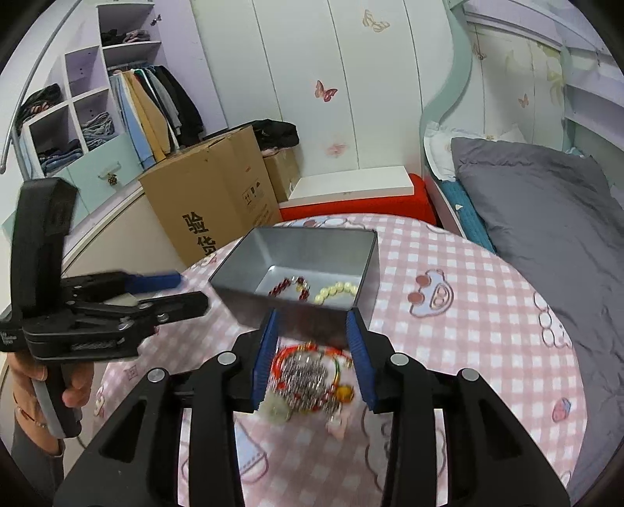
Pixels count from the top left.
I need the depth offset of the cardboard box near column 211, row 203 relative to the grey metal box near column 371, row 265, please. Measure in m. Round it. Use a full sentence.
Relative to the grey metal box near column 371, row 265, the cardboard box near column 211, row 203 is further back by 0.61 m.
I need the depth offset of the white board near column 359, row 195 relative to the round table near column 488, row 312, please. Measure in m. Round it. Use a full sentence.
Relative to the round table near column 488, row 312, the white board near column 359, row 195 is further back by 0.94 m.
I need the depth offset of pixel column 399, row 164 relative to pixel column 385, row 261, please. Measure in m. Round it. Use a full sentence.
Relative to pixel column 385, row 261, pixel column 399, row 164 is further back by 1.00 m.
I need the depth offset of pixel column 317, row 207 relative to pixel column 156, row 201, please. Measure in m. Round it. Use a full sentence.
Relative to pixel column 156, row 201, pixel column 317, row 207 is further back by 0.33 m.
